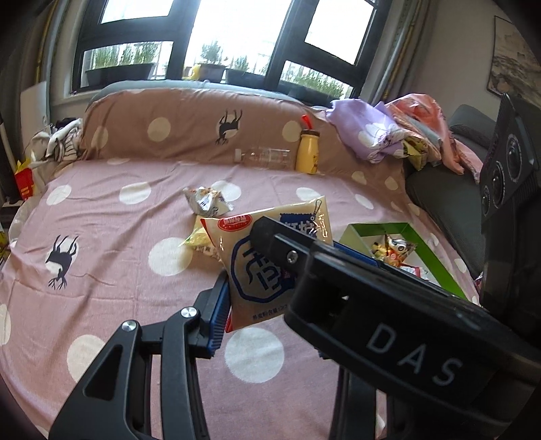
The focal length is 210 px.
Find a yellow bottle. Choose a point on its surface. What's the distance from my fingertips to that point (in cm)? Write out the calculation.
Where the fingertips would meet: pixel (270, 275), depth ≈ 13.1 cm
Yellow bottle: pixel (308, 152), depth ≈ 61.3 cm
Ahead = object depth − fingertip depth = 61.3 − 13.1 = 48.2 cm
Right of the fingertips ≈ 11.5 cm
Down from the fingertips ≈ -24.8 cm
Total distance = √(ahead² + right² + down²) = √(48.2² + 11.5² + (-24.8)²) = 55.4 cm
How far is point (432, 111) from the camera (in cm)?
63.5
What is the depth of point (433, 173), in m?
0.722
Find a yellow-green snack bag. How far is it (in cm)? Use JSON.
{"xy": [200, 242], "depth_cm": 28.1}
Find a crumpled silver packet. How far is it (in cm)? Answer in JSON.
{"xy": [206, 201], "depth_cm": 33.2}
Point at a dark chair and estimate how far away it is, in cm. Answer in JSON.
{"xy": [440, 193], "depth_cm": 67.7}
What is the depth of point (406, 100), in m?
0.676
